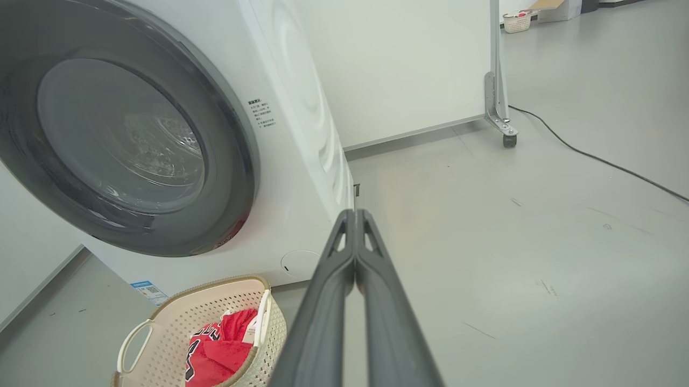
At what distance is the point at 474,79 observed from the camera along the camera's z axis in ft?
3.283

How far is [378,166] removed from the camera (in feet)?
3.835

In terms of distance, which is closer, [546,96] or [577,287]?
[577,287]

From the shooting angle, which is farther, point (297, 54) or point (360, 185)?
point (360, 185)

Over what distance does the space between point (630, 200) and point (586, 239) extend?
190mm

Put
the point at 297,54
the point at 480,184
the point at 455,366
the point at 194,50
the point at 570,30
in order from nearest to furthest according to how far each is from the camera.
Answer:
the point at 194,50, the point at 455,366, the point at 297,54, the point at 480,184, the point at 570,30

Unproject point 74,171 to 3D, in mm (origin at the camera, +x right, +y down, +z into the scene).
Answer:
(-507, -81, 478)

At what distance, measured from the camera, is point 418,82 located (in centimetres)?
101.8

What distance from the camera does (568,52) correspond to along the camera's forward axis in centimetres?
160.2

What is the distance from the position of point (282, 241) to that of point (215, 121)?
0.304 meters

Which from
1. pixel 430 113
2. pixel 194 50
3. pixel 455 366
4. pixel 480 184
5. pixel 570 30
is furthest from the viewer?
pixel 570 30

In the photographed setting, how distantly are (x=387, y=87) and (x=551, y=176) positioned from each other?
2.128 feet

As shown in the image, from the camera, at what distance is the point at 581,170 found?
76.1 centimetres

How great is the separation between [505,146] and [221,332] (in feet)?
3.606

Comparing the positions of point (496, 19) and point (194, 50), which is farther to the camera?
point (496, 19)

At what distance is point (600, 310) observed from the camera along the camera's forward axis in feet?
1.548

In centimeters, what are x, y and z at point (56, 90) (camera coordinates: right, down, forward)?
(-44.8, -19.5, 38.6)

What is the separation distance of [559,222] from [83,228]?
3.551 ft

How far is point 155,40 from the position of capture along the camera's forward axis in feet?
1.108

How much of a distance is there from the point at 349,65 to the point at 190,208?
793 mm

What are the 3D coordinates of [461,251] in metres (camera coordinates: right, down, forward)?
(0.307, 0.097, 0.680)

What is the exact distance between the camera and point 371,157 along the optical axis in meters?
1.265

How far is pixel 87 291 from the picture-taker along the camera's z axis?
108.0cm
